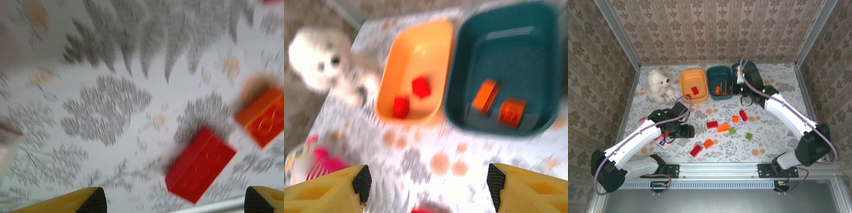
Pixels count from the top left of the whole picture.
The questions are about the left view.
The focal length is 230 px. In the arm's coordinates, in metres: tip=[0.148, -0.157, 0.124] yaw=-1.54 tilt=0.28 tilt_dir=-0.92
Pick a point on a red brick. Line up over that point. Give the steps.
Red brick: pixel (199, 164)
Where the gripper would land: (144, 117)
Error right in the picture: about 0.044 m
Error up in the picture: about -0.039 m
Picture right, in the arm's axes = (cos(yaw), sin(yaw)) = (cos(-1.54), sin(-1.54)) = (0.031, -1.000)
Picture up, in the arm's axes = (-sin(yaw), cos(yaw)) = (1.000, 0.031)
Move = error right * picture right + error up * picture up = 0.044 * (0.031, -1.000) + (-0.039) * (1.000, 0.031) = (-0.038, -0.045) m
New position = tip + move = (0.148, -0.157) + (-0.038, -0.045) = (0.110, -0.202) m
Length of the move = sqrt((-0.038)^2 + (-0.045)^2) = 0.059 m
Lined up before the move (within 0.02 m)? 0.059 >= 0.02, so no
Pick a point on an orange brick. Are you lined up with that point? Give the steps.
Orange brick: pixel (268, 117)
Where the gripper would land: (144, 117)
Error right in the picture: about 0.106 m
Error up in the picture: about -0.002 m
Picture right, in the arm's axes = (cos(yaw), sin(yaw)) = (cos(-1.54), sin(-1.54)) = (0.031, -1.000)
Picture up, in the arm's axes = (-sin(yaw), cos(yaw)) = (1.000, 0.031)
Move = error right * picture right + error up * picture up = 0.106 * (0.031, -1.000) + (-0.002) * (1.000, 0.031) = (0.001, -0.106) m
New position = tip + move = (0.148, -0.157) + (0.001, -0.106) = (0.149, -0.263) m
Length of the move = sqrt(0.001^2 + (-0.106)^2) = 0.106 m
Lined up (within 0.02 m)? 0.106 >= 0.02, so no
